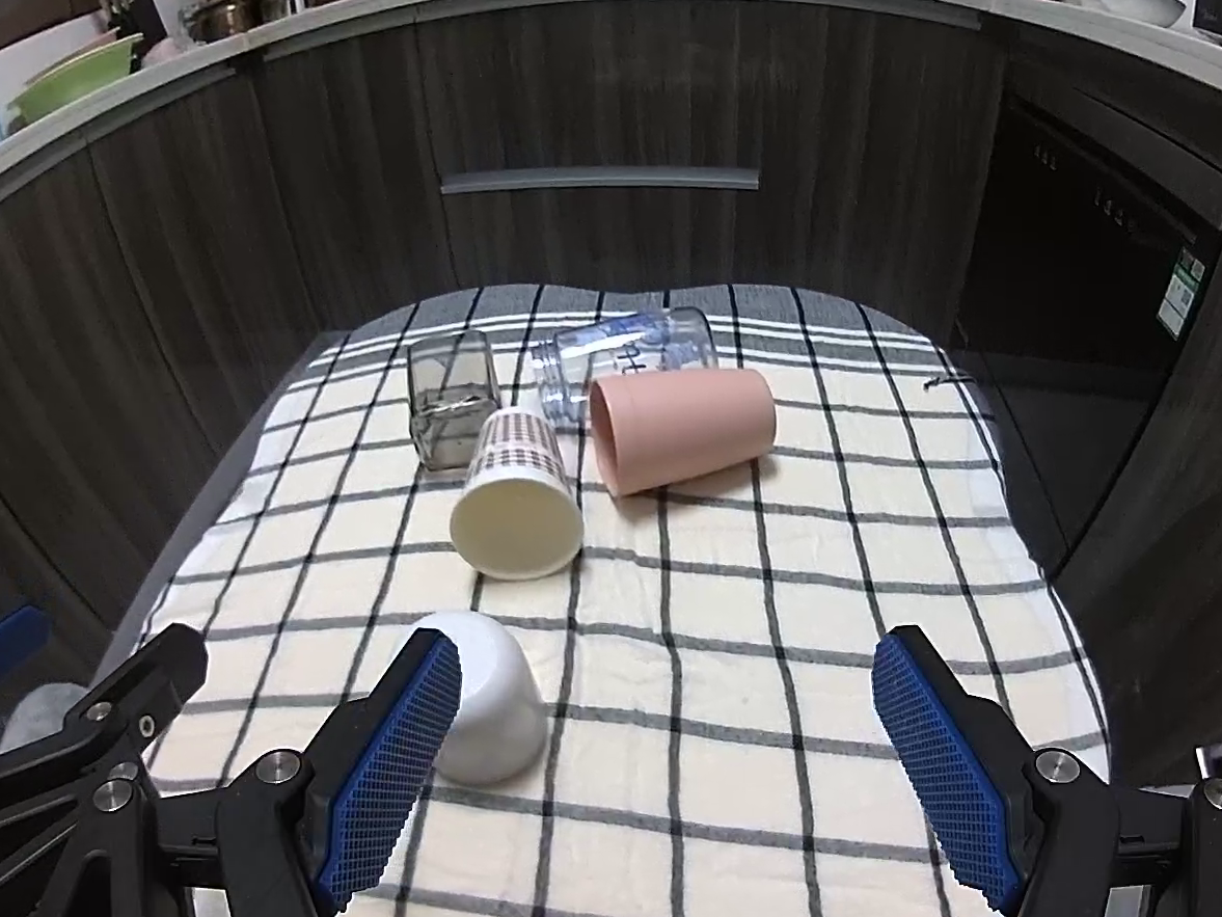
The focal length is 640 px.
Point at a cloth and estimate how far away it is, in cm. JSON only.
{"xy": [716, 870], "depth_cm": 23.8}
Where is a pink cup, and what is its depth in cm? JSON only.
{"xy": [694, 421], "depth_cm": 37.5}
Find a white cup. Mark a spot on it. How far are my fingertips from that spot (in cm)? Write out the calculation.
Where the fingertips would meet: at (670, 643), depth ≈ 12.9 cm
White cup: at (514, 523), depth ≈ 33.5 cm
Ahead = object depth - fingertip depth = 33.5 - 12.9 = 20.6 cm
Right of the fingertips ≈ -8.2 cm
Down from the fingertips ≈ -0.7 cm
Distance = √(ahead² + right² + down²) = √(20.6² + (-8.2)² + (-0.7)²) = 22.2 cm
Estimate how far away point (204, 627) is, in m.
0.320
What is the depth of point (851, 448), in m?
0.435
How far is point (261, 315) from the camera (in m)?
1.096
